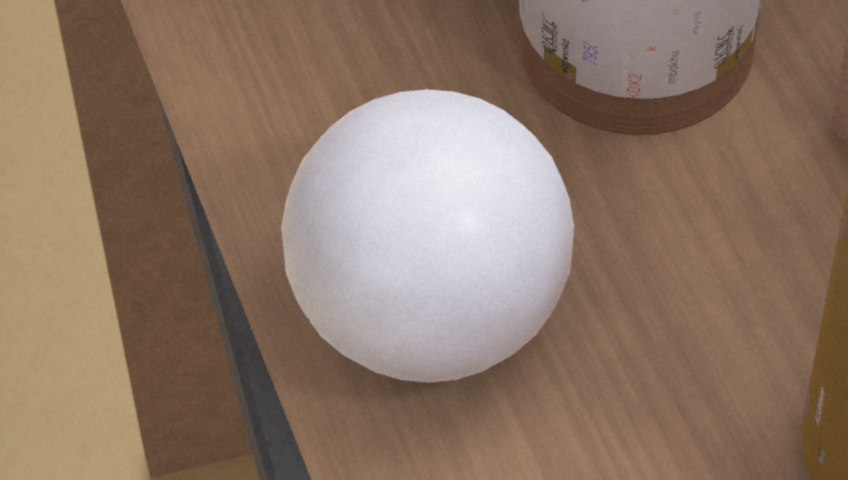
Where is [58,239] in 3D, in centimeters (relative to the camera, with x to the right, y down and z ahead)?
(-22.8, 0.0, 166.5)

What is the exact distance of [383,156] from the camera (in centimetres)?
58.3

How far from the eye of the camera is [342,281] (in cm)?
58.4

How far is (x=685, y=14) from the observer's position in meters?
0.630

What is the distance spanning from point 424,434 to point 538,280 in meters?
0.053

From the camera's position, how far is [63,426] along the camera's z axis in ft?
5.206

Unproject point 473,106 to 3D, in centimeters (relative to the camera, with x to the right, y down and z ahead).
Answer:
(1.1, -3.0, 59.7)

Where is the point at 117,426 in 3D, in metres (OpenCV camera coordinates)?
(-0.182, 0.111, 1.586)

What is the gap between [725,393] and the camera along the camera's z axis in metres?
0.623

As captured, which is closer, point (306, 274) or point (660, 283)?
point (306, 274)

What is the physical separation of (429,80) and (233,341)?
91 mm

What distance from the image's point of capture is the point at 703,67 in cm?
65.0

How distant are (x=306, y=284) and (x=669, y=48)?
0.366 ft

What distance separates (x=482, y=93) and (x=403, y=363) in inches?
4.19

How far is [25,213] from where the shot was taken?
167.7 cm

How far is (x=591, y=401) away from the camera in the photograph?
62.3 centimetres

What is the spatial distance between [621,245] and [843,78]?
68 millimetres

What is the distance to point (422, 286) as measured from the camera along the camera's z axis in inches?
22.76

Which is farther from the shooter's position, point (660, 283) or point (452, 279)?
point (660, 283)

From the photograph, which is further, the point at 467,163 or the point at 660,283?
the point at 660,283

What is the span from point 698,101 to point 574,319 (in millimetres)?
67
